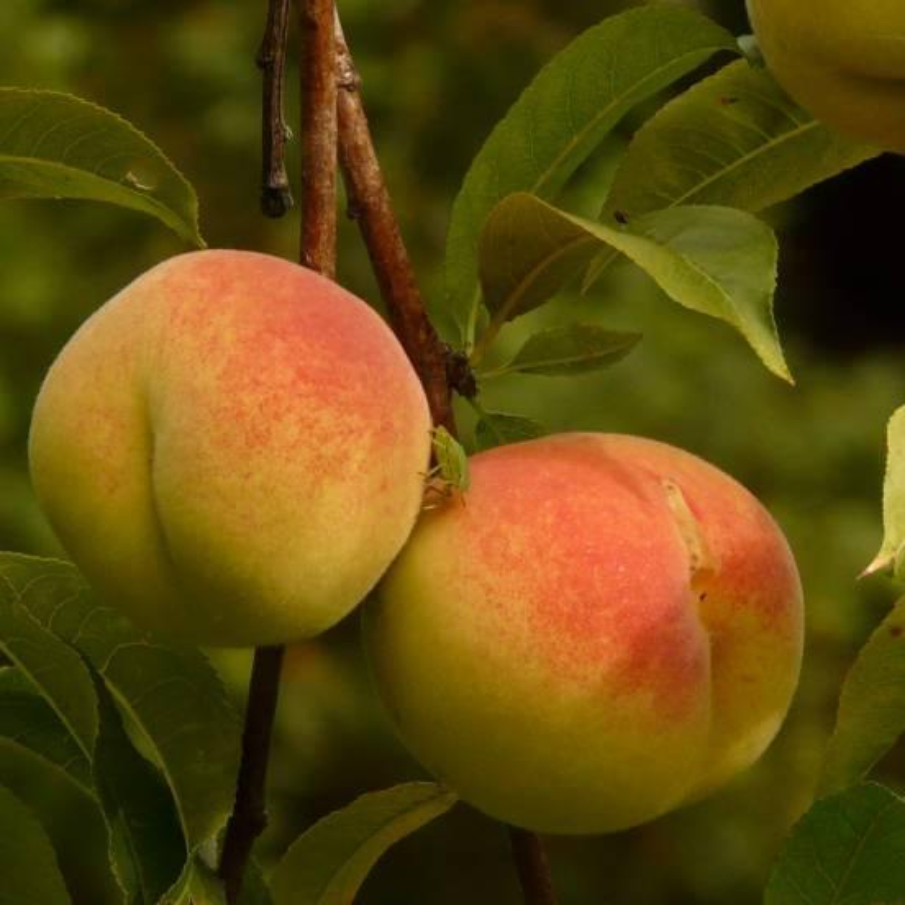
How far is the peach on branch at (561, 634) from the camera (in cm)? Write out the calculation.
Edge pixels: (371, 634), (803, 634)
Physical size ≈ 6.9 cm
Size in pixels = 803 - 371 = 432 px
Focal length ≈ 7370 px
Distance = focal length × physical size / size in pixels = 7370 × 6.9 / 432 = 117.7 cm
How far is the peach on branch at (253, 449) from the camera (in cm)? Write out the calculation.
Edge pixels: (27, 449), (430, 449)
Physical size ≈ 6.4 cm
Size in pixels = 430 - 27 = 403 px
Distance = focal length × physical size / size in pixels = 7370 × 6.4 / 403 = 117.0 cm
